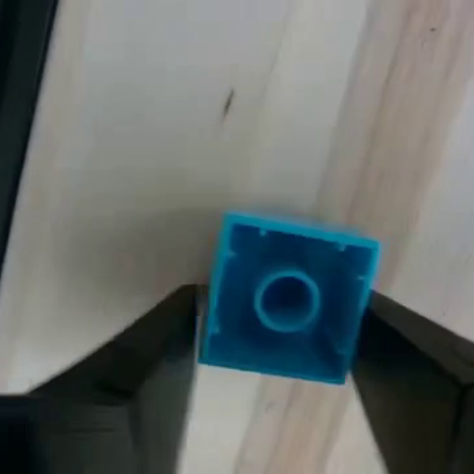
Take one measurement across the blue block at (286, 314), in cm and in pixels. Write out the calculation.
True span ≈ 3.2 cm
Edge pixels: (276, 374), (303, 222)
Span in pixels = √((303 − 276)² + (374 − 222)²) = 154 px
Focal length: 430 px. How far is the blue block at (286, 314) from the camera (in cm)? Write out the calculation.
Distance = focal length × true span / span in pixels = 430 × 3.2 / 154 = 8.9 cm
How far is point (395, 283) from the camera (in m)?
0.111
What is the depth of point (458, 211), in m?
0.108
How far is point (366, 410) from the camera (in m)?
0.090
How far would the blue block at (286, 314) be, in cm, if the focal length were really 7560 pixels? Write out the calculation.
Distance = focal length × true span / span in pixels = 7560 × 3.2 / 154 = 157.1 cm
